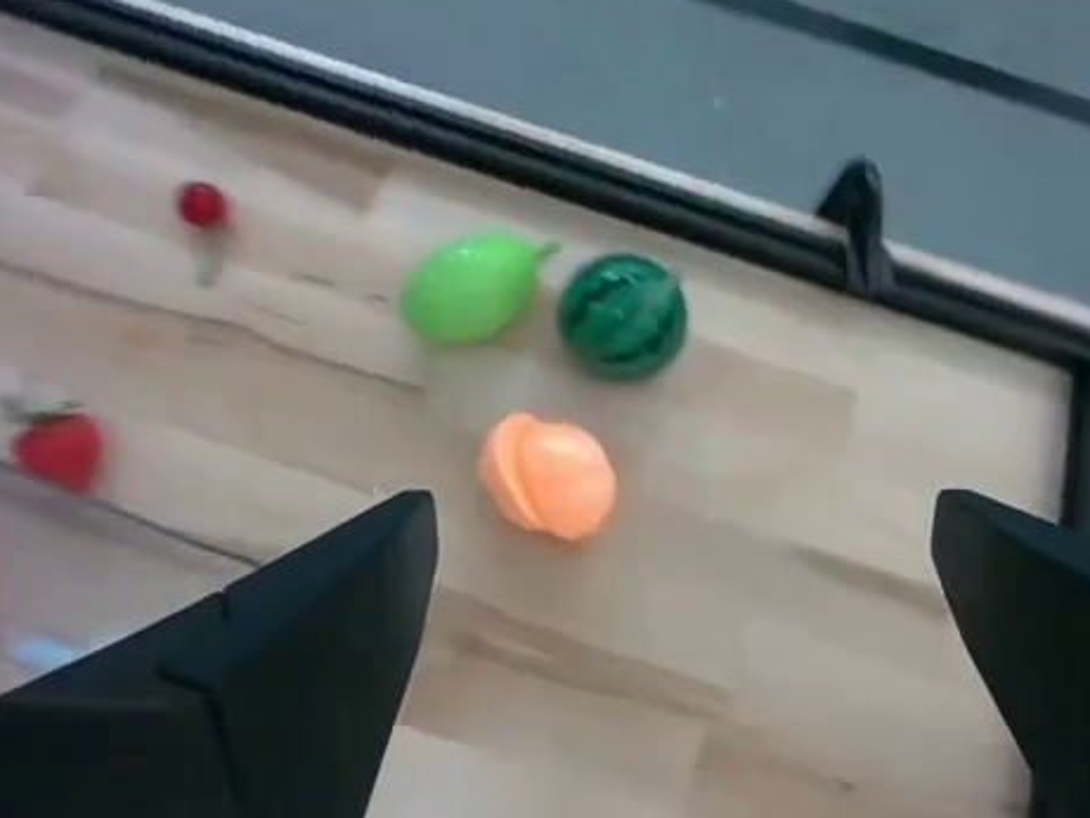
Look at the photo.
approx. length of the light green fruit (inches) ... 2.6
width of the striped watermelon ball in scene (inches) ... 2.3
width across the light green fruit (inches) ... 1.9
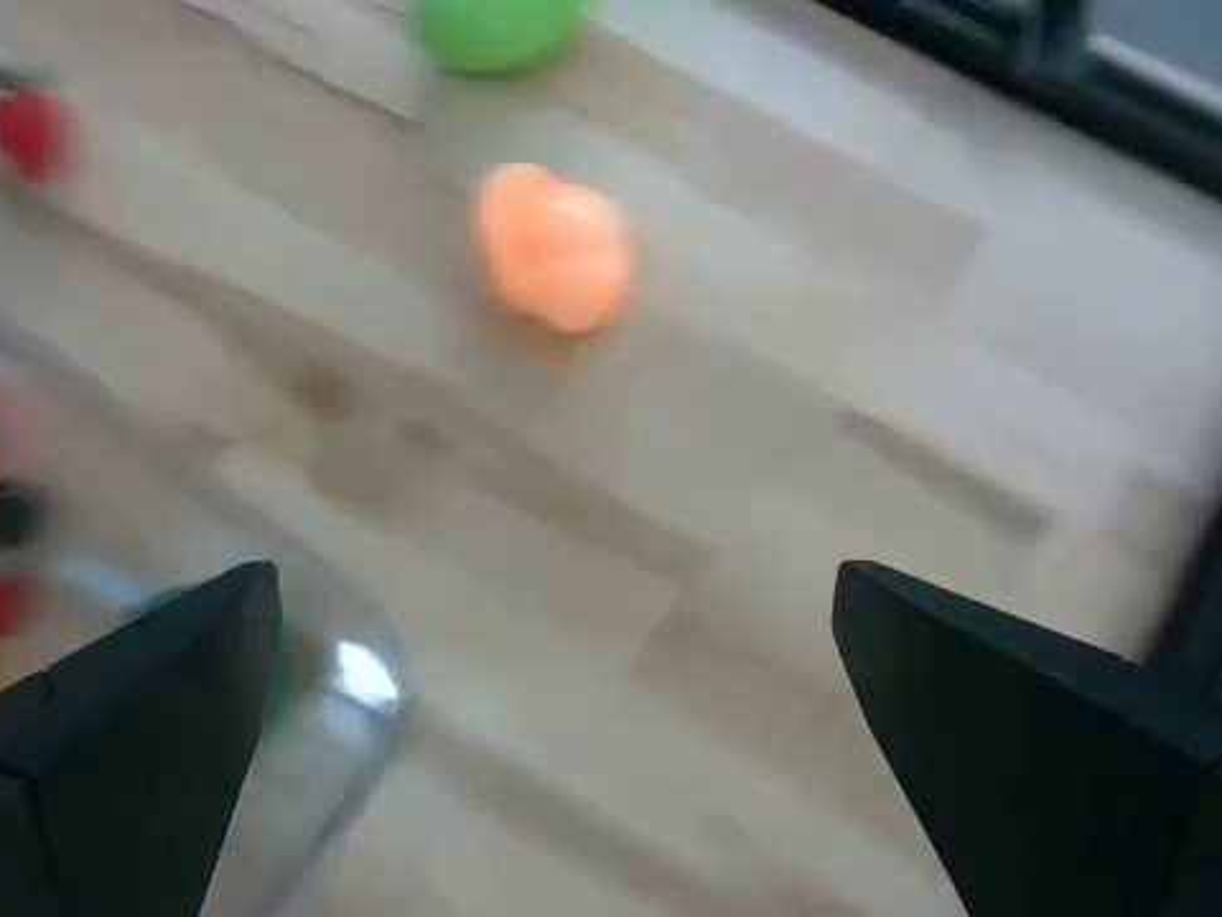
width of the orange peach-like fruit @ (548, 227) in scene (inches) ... 2.3
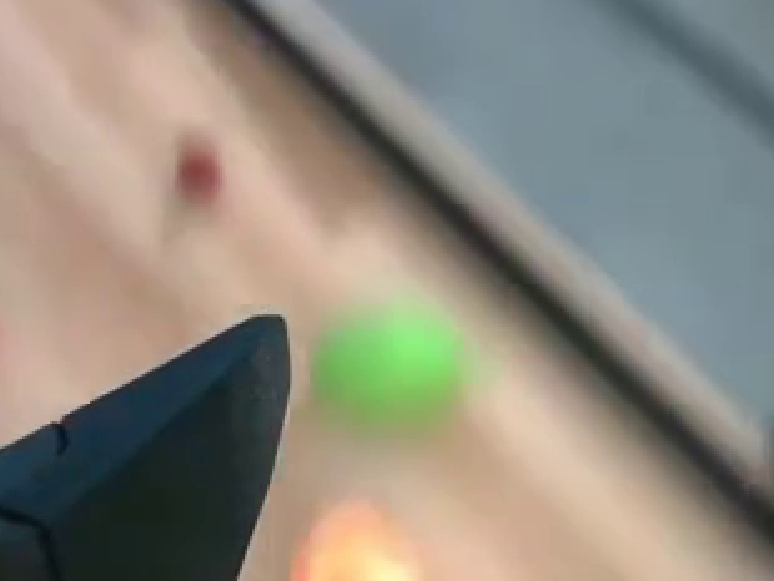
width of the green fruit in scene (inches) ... 2.6
